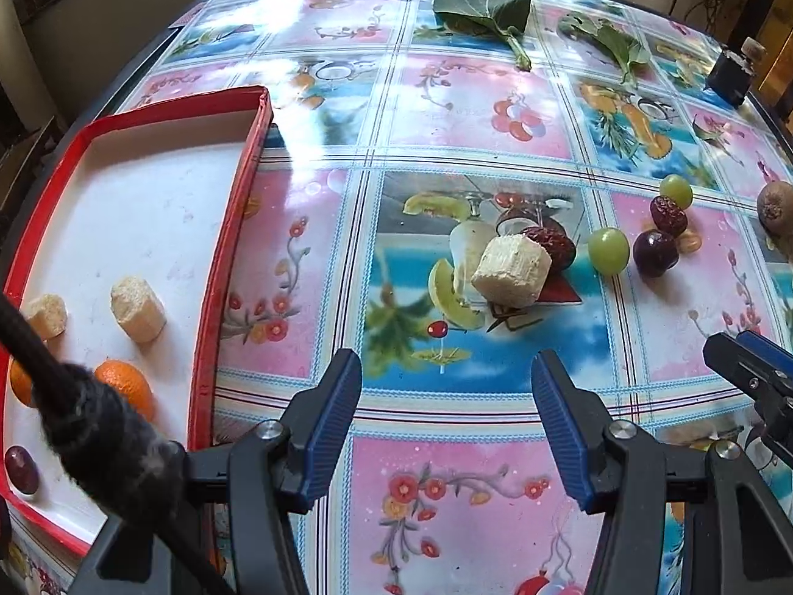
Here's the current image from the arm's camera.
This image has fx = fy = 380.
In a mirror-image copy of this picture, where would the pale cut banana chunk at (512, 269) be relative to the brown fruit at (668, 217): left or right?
Right

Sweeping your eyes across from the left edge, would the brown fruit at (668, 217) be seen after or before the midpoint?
After

